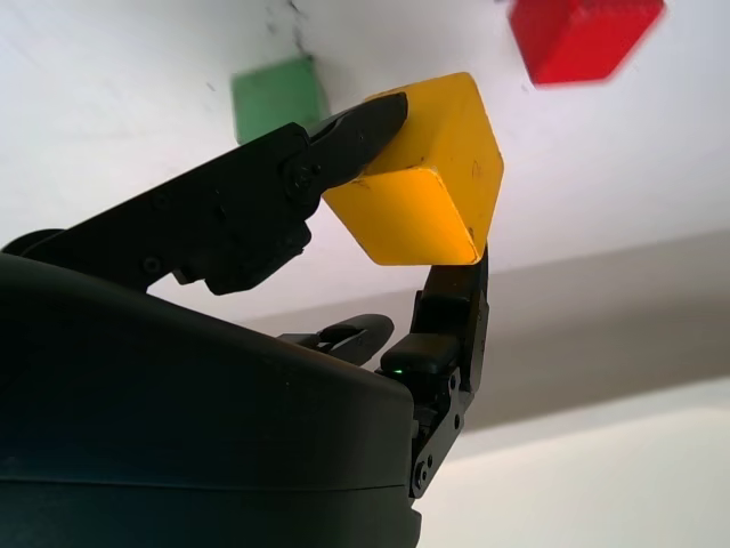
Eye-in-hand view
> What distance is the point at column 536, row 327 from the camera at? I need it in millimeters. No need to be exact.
703
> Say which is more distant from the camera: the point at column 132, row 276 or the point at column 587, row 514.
point at column 587, row 514
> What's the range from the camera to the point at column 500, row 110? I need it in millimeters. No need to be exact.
324
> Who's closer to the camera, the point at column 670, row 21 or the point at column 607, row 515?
point at column 670, row 21
